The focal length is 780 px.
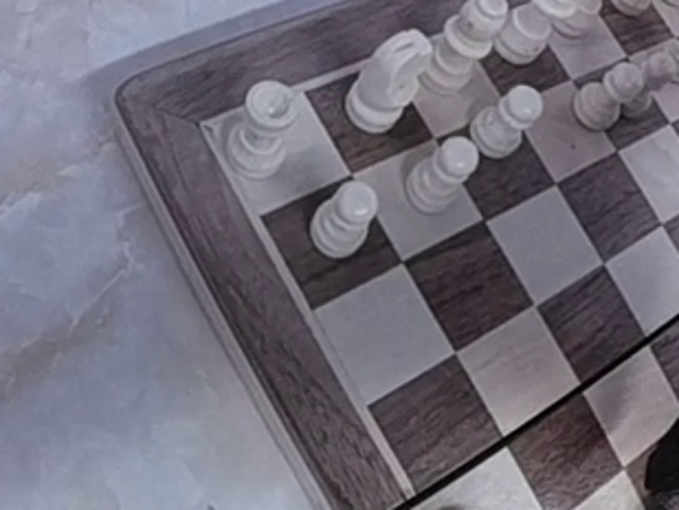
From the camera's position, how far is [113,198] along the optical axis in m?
0.23

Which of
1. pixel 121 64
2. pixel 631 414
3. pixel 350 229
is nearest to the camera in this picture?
pixel 350 229

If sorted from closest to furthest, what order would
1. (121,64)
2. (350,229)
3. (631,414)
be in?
(350,229)
(631,414)
(121,64)

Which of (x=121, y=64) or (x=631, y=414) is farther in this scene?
(x=121, y=64)

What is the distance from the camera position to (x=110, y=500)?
20.7 centimetres

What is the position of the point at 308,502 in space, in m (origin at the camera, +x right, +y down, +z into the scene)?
(-0.009, 0.072, 0.221)

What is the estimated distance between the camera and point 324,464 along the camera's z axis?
19.9 centimetres

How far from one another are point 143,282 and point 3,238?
4.6 cm

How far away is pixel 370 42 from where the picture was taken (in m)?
0.24

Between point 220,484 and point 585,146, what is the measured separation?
6.30 inches

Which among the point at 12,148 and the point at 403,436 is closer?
the point at 403,436

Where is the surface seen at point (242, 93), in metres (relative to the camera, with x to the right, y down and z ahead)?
(-0.029, -0.048, 0.226)

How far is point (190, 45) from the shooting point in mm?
254

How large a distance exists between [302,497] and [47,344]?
0.285 feet

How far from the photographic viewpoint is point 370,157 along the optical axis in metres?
0.23

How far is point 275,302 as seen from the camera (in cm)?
20.9

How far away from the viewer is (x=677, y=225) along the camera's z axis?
252mm

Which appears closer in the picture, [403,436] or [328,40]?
[403,436]

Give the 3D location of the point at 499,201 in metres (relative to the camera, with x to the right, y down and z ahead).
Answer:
(0.049, -0.017, 0.236)

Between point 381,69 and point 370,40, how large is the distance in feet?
0.14

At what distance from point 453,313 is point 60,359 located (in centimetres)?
11.5

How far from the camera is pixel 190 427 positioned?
219 millimetres

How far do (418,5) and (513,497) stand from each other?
16.0cm
